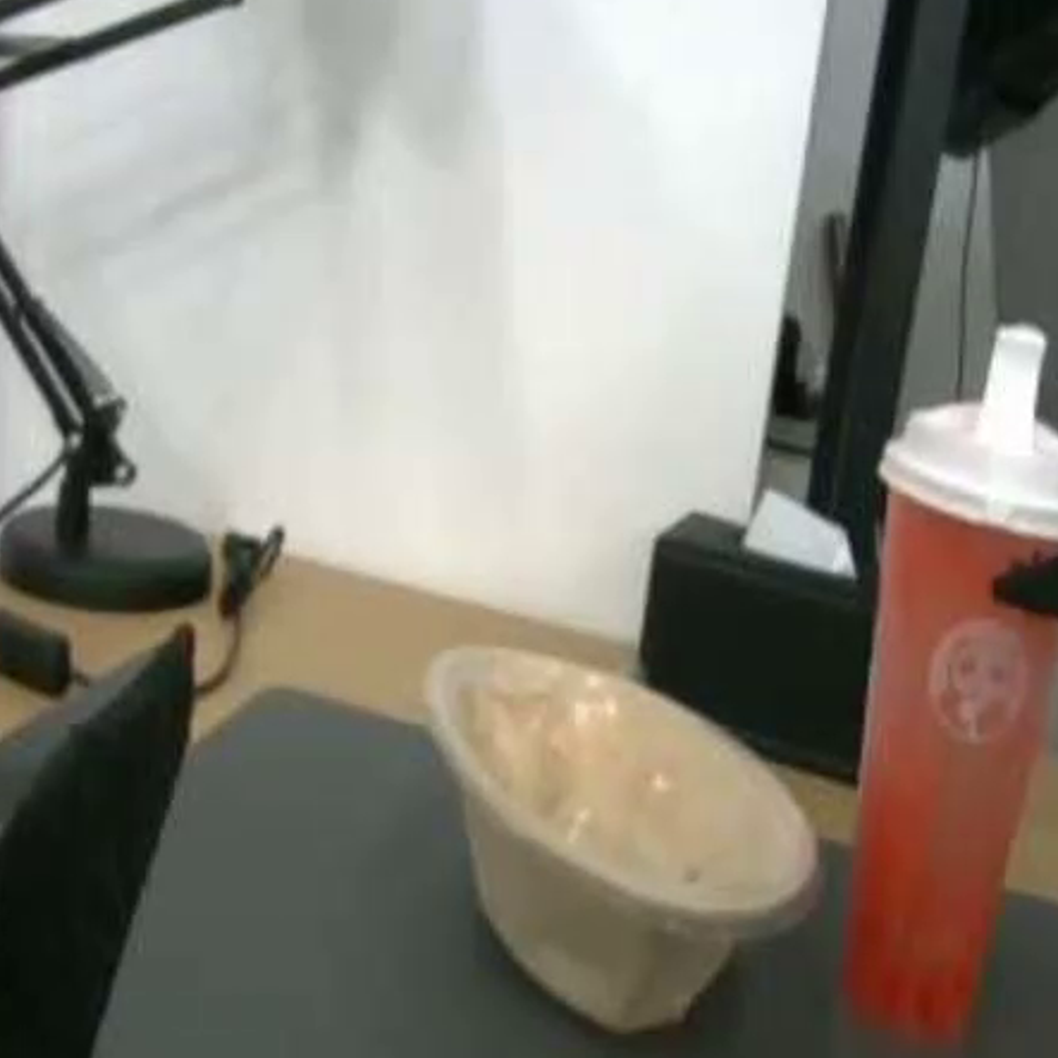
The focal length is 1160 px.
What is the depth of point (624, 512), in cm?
93.5
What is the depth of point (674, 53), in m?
0.867
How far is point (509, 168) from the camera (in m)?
0.908
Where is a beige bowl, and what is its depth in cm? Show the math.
Pixel: (583, 748)
Endpoints: (462, 650), (725, 961)
Size in the image = sqrt((725 - 462)**2 + (961 - 650)**2) = 407 px
Physical size ~ 18.1 cm
Distance from the camera = focal length * physical size / size in the image = 1160 * 18.1 / 407 = 51.6 cm
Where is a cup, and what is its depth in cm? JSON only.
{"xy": [989, 493], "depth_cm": 42.7}
